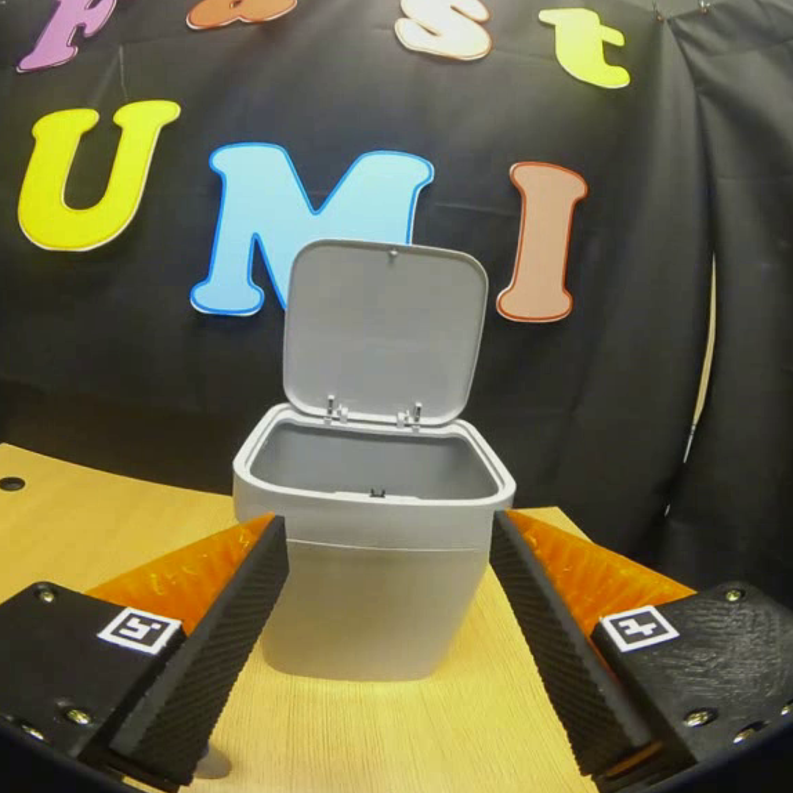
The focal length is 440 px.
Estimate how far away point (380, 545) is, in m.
0.25
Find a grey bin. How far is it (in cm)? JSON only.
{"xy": [364, 459], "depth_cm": 43.6}
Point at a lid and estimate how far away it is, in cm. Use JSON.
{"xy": [388, 300], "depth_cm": 40.3}
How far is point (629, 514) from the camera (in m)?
0.71
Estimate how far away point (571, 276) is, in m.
0.69
